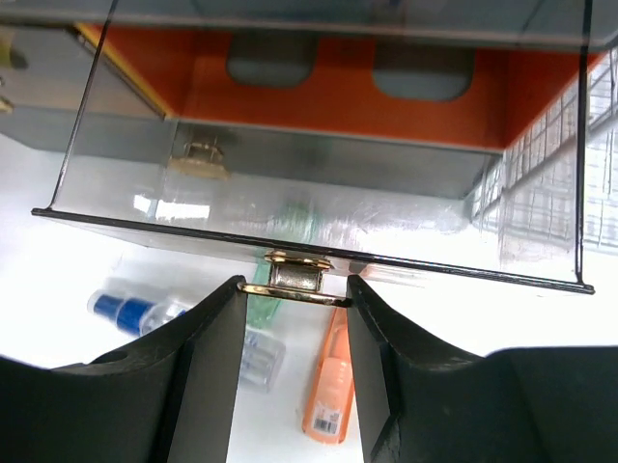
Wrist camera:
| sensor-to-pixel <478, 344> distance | 9 inches |
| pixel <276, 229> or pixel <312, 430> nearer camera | pixel <312, 430> |
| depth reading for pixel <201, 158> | 9 inches |
